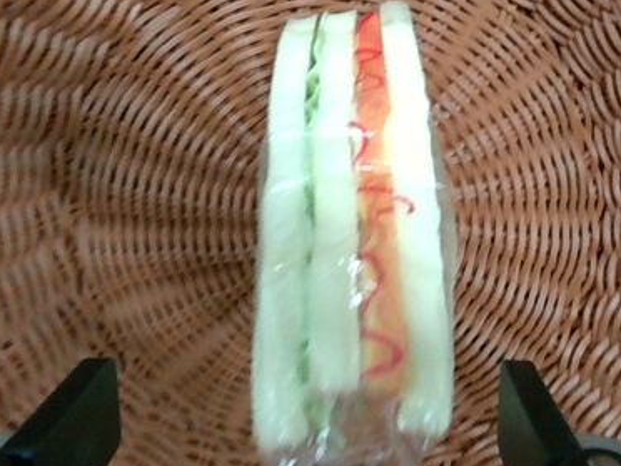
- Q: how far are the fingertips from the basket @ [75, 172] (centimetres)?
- 14.8 centimetres
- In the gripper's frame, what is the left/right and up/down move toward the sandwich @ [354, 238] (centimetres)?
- right: 1.0 centimetres, up: 3.1 centimetres
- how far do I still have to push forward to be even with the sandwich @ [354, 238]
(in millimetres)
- 10 millimetres
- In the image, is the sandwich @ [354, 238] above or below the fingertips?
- above
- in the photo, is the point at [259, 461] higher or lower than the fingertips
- lower
